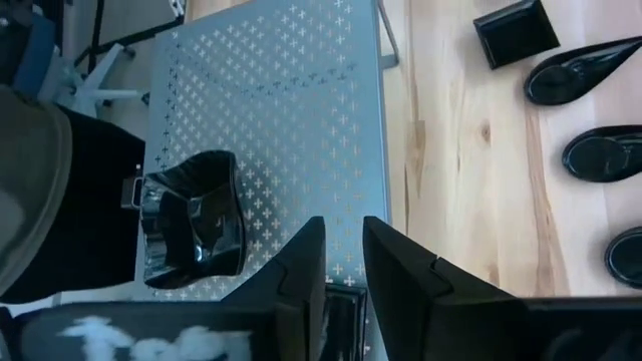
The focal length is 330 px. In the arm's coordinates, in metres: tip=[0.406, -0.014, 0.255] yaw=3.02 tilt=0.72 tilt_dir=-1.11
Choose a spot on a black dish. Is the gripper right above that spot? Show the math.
Black dish: at (565, 76)
Going straight down, the gripper lands at: (436, 246)
Gap right in the image ≈ 0.129 m
Gap up in the image ≈ 0.157 m
Image right, in the arm's axes = (cos(yaw), sin(yaw)) = (cos(3.02), sin(3.02)) = (-0.993, 0.121)
Image up, in the arm's axes = (-sin(yaw), cos(yaw)) = (-0.121, -0.993)
Move = gap right × image right + gap up × image up = 0.129 × (-0.993, 0.121) + 0.157 × (-0.121, -0.993) = (-0.147, -0.140) m
Target = tip + move = (0.406, -0.014) + (-0.147, -0.140) = (0.259, -0.154) m
Length of the move = √((-0.147)² + (-0.140)²) = 0.203 m
Lined up (within 0.02 m)? 0.203 ≥ 0.02, so no
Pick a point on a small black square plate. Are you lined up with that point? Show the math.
Small black square plate: at (516, 33)
Going straight down, the gripper lands at: (436, 246)
Gap right in the image ≈ 0.094 m
Gap up in the image ≈ 0.211 m
Image right, in the arm's axes = (cos(yaw), sin(yaw)) = (cos(3.02), sin(3.02)) = (-0.993, 0.121)
Image up, in the arm's axes = (-sin(yaw), cos(yaw)) = (-0.121, -0.993)
Move = gap right × image right + gap up × image up = 0.094 × (-0.993, 0.121) + 0.211 × (-0.121, -0.993) = (-0.119, -0.198) m
Target = tip + move = (0.406, -0.014) + (-0.119, -0.198) = (0.287, -0.212) m
Length of the move = √((-0.119)² + (-0.198)²) = 0.231 m
Lined up (within 0.02 m)? 0.231 ≥ 0.02, so no
